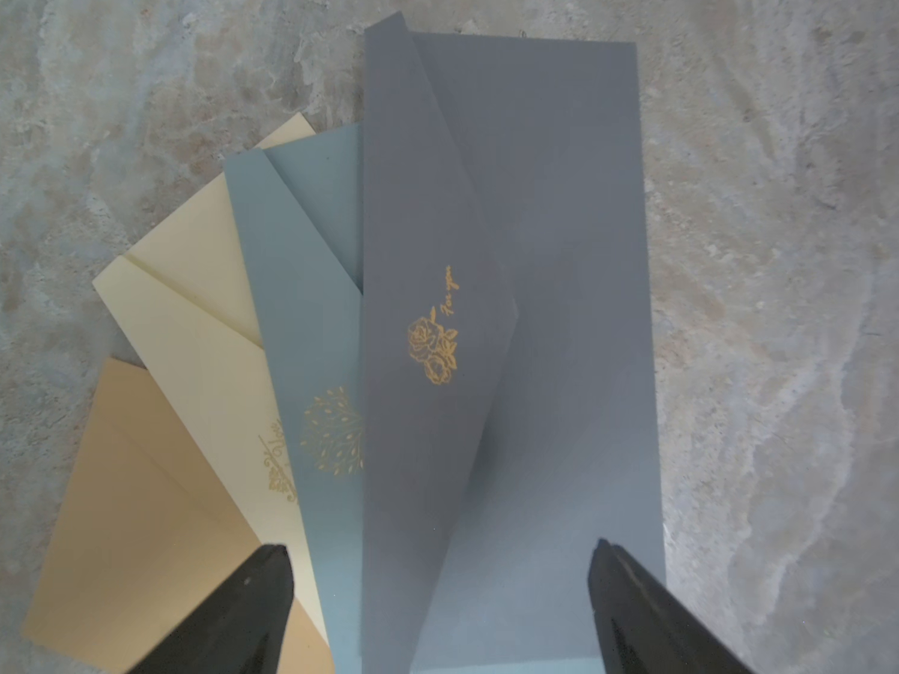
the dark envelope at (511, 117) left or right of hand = right
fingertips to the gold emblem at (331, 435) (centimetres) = 7.1
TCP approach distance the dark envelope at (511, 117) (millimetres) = 113
